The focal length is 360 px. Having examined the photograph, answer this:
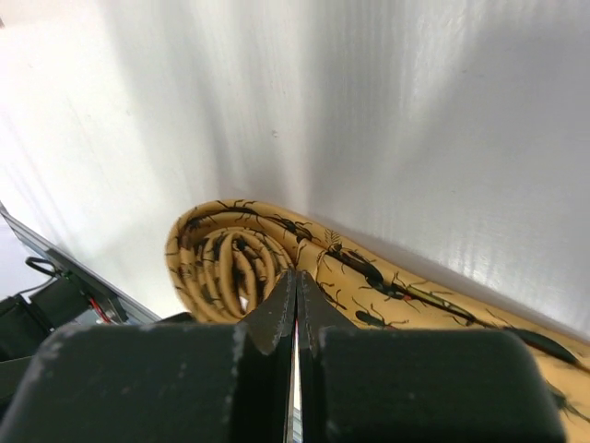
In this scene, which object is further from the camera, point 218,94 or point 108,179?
point 108,179

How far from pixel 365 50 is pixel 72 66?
0.212 meters

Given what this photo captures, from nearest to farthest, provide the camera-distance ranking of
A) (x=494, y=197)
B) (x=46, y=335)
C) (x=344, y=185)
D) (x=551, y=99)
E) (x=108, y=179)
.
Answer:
(x=551, y=99) < (x=494, y=197) < (x=344, y=185) < (x=108, y=179) < (x=46, y=335)

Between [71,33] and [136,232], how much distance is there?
0.161m

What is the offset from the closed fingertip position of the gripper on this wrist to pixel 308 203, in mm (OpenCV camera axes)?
(5, -31, 22)

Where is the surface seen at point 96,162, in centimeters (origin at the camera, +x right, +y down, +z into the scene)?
(-16.7, -5.8, 29.0)

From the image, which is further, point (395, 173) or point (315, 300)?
point (395, 173)

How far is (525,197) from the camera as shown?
0.116m

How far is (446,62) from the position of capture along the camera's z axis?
4.23 inches

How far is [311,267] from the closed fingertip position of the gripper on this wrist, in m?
0.023

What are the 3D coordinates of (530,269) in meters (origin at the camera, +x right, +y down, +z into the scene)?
(0.083, 0.013, 0.127)

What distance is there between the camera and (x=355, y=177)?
0.490 feet

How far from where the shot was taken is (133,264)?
374 millimetres

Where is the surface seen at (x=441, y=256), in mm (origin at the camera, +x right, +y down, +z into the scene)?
(57, 9, 145)

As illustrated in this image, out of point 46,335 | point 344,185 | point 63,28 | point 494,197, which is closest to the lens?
point 494,197

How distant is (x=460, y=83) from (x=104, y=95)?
0.216 meters

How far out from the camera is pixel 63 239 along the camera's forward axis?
49.7 cm

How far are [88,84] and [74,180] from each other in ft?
0.476

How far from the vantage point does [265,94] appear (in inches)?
5.98

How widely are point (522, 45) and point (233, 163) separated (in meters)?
0.134

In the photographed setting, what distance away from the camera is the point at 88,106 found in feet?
0.814

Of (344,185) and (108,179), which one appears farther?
(108,179)

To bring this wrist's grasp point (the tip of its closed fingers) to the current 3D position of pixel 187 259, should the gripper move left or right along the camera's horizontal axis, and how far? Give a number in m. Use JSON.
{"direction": "left", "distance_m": 0.056}

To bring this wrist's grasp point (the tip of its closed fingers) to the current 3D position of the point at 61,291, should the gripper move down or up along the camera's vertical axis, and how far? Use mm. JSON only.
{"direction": "down", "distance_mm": 63}

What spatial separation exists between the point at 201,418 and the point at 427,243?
13.2cm

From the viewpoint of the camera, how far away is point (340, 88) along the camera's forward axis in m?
0.131

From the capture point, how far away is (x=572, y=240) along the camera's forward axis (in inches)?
4.52
